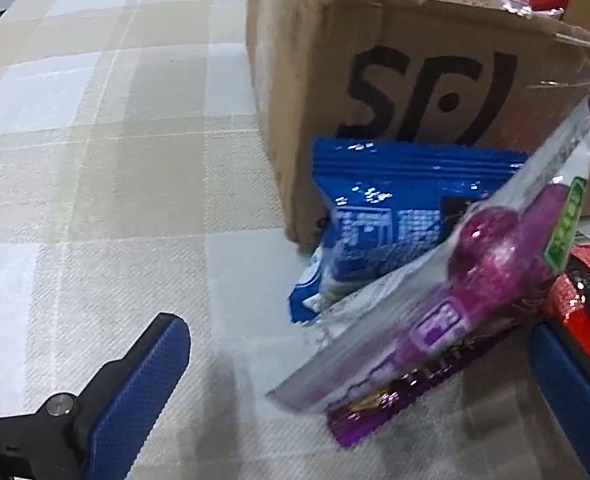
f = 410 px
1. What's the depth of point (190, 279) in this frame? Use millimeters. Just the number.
206
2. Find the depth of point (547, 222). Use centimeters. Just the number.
9.2
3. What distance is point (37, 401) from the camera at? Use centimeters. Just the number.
15.9
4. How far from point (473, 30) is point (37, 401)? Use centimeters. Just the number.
23.7
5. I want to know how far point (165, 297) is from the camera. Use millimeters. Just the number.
198
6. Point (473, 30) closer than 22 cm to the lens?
Yes
